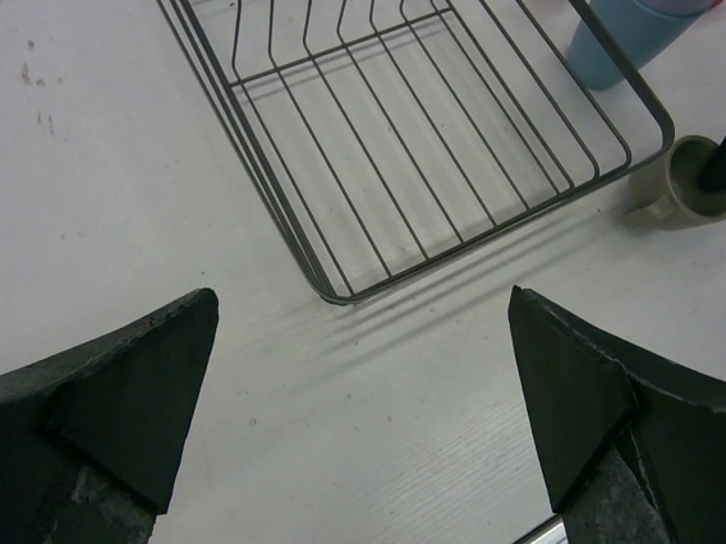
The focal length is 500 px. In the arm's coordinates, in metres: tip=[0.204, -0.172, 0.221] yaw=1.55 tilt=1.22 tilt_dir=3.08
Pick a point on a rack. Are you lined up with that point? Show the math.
Rack: pixel (405, 115)
Where the gripper would land, going straight down: (337, 389)
Gap right in the image ≈ 0.048 m
Gap up in the image ≈ 0.220 m
Image right, in the arm's axes = (cos(yaw), sin(yaw)) = (cos(1.55), sin(1.55)) = (0.021, 1.000)
Image up, in the arm's axes = (-sin(yaw), cos(yaw)) = (-1.000, 0.021)
Move = gap right × image right + gap up × image up = 0.048 × (0.021, 1.000) + 0.220 × (-1.000, 0.021) = (-0.219, 0.053) m
Goal = tip + move = (0.204, -0.172) + (-0.219, 0.053) = (-0.015, -0.119) m
Length of the move = √((-0.219)² + 0.053²) = 0.225 m
Lined up (within 0.02 m)? 0.225 ≥ 0.02, so no
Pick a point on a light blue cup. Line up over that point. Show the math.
Light blue cup: pixel (641, 30)
Where the gripper would land, going straight down: (337, 389)
Gap right in the image ≈ 0.213 m
Gap up in the image ≈ 0.251 m
Image right, in the arm's axes = (cos(yaw), sin(yaw)) = (cos(1.55), sin(1.55)) = (0.021, 1.000)
Image up, in the arm's axes = (-sin(yaw), cos(yaw)) = (-1.000, 0.021)
Move = gap right × image right + gap up × image up = 0.213 × (0.021, 1.000) + 0.251 × (-1.000, 0.021) = (-0.247, 0.218) m
Goal = tip + move = (0.204, -0.172) + (-0.247, 0.218) = (-0.043, 0.046) m
Length of the move = √((-0.247)² + 0.218²) = 0.329 m
Lined up already (within 0.02 m)? 0.329 ≥ 0.02, so no
